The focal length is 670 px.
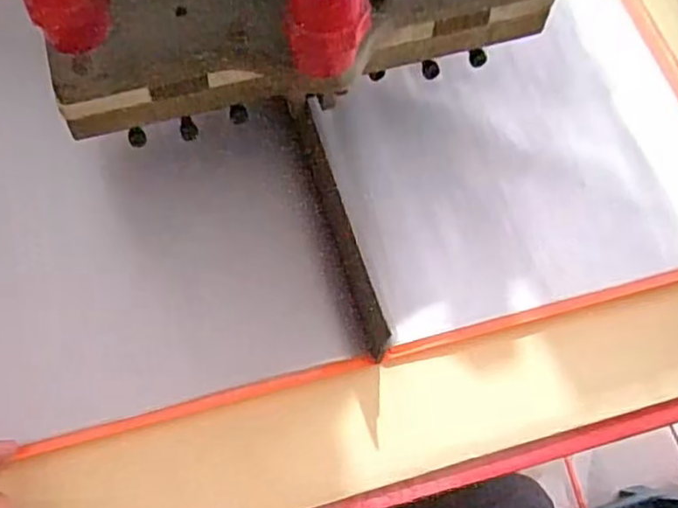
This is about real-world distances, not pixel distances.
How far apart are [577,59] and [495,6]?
11.7 cm

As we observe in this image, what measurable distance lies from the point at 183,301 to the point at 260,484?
0.12 meters

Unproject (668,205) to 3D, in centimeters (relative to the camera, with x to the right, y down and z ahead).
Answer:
(19.0, -2.6, 41.6)

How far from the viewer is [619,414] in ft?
1.21

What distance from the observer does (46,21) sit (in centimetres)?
31.7

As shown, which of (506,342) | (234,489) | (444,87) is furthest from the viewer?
(444,87)

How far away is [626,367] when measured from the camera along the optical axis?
38.0 centimetres

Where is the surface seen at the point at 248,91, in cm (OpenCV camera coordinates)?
(-4.8, -8.3, 35.9)

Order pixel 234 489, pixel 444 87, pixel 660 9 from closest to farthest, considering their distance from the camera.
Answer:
pixel 234 489 → pixel 444 87 → pixel 660 9

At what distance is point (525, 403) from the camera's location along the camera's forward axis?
36.6 cm

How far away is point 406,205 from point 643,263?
0.450 ft

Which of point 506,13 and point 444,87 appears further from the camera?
point 444,87

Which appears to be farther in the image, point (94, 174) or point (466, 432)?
point (94, 174)

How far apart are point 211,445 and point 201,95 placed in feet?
0.61

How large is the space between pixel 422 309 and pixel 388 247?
0.138ft

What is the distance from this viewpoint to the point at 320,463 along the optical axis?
34.7 centimetres

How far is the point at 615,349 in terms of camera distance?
0.38 meters

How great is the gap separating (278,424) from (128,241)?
14.5cm

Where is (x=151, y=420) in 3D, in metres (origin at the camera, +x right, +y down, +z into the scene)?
(-0.103, 0.091, 0.350)

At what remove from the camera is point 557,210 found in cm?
41.5

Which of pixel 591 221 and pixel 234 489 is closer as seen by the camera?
pixel 234 489

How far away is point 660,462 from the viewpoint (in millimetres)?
1172

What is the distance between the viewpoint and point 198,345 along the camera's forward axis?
374 millimetres
